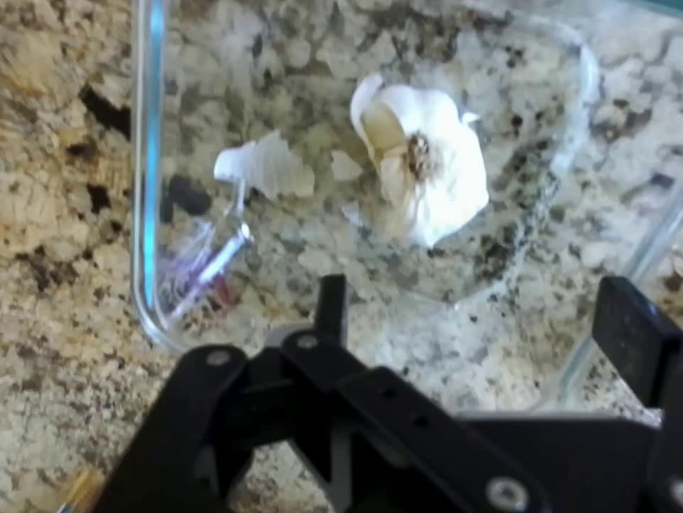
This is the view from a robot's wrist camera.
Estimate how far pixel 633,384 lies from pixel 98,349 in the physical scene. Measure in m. 0.269 m
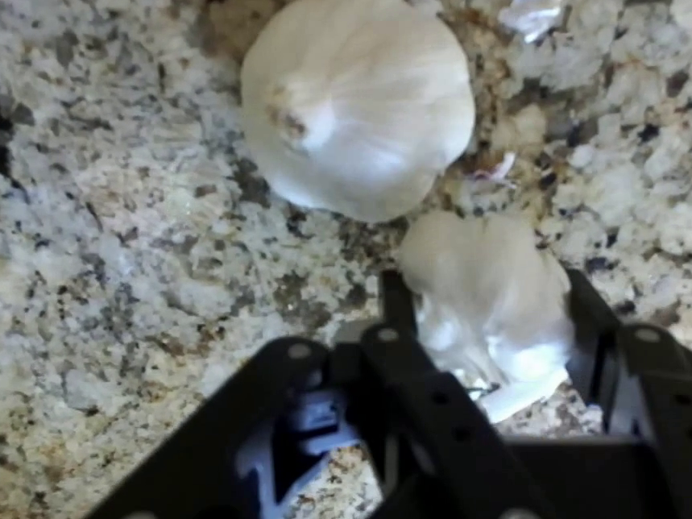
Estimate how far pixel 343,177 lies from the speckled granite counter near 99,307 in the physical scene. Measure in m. 0.112 m
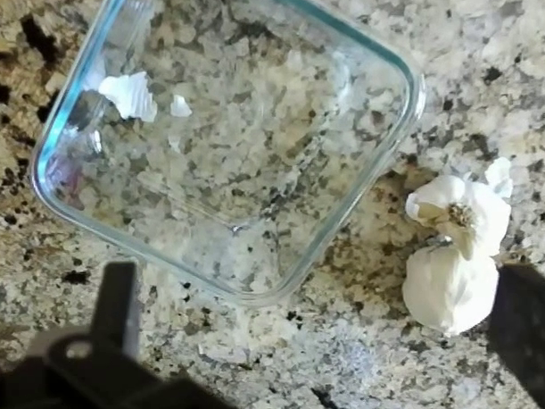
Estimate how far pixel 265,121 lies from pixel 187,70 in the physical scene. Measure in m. 0.056 m
